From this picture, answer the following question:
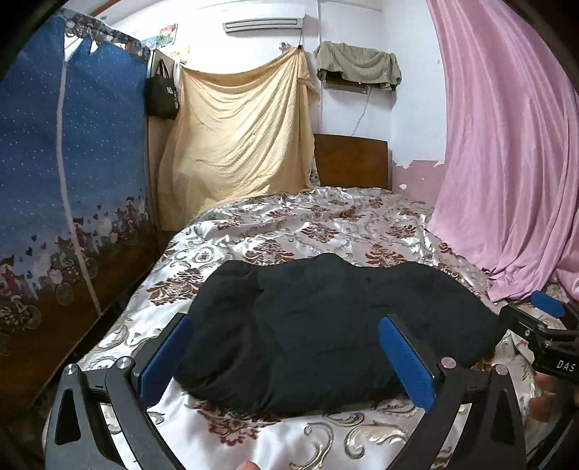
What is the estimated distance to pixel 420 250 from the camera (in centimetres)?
68.0

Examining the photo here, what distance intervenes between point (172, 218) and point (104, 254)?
703 mm

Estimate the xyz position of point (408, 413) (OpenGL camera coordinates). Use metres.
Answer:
(0.136, -0.180, -0.171)

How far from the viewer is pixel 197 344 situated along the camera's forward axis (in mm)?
229

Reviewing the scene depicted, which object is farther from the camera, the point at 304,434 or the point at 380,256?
the point at 380,256

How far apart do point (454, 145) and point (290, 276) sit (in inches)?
44.70

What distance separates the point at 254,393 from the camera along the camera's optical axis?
0.694ft

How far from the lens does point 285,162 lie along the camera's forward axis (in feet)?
5.20

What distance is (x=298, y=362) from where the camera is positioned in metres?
0.23

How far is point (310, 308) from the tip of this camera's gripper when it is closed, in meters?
0.18

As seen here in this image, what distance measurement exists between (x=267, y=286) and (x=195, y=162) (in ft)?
4.28

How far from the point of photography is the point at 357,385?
0.701 feet

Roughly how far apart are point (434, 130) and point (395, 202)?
65.1 cm

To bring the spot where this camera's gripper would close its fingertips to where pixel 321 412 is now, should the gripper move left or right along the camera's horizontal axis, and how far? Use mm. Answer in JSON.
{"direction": "right", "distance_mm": 41}

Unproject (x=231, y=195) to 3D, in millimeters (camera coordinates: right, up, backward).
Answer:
(-353, 365, -1378)

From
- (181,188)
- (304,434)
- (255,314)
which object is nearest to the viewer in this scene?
(304,434)

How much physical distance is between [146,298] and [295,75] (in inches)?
77.67

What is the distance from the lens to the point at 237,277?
370mm

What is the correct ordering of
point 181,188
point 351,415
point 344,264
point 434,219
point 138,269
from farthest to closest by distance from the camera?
point 181,188, point 138,269, point 434,219, point 344,264, point 351,415

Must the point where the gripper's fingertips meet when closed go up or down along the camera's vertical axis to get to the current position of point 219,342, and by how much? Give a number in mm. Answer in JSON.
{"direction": "down", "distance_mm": 74}

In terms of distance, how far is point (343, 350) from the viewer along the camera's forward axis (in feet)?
0.79

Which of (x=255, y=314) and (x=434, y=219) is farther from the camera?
(x=434, y=219)

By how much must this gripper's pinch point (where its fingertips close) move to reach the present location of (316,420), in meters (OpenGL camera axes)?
(0.034, -0.149, -0.061)

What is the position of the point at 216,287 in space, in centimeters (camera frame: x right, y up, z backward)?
(-10.6, -5.5, -32.8)

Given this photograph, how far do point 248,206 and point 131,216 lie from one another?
0.65 meters

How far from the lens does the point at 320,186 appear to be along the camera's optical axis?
1903 millimetres
